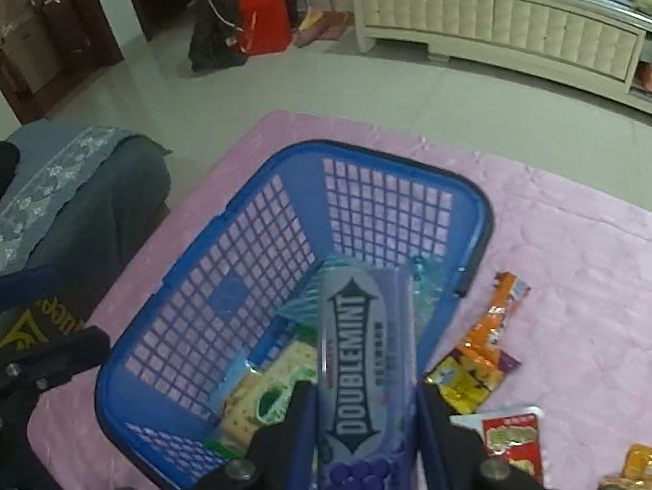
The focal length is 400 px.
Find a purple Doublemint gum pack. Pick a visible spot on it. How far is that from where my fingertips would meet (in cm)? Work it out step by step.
Where the fingertips would meet: pixel (369, 401), depth ≈ 12.9 cm
Purple Doublemint gum pack: pixel (365, 432), depth ≈ 11.2 cm
Forward = object depth − fingertip depth = 11.2 − 12.9 = -1.7 cm
Right of the fingertips ≈ -0.1 cm
Down from the fingertips ≈ 0.5 cm
Distance = √(forward² + right² + down²) = √((-1.7)² + (-0.1)² + 0.5²) = 1.8 cm
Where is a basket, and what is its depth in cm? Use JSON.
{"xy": [318, 199], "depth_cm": 34.3}
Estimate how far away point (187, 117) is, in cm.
143.1
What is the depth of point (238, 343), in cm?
33.0
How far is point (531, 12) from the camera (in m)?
1.08
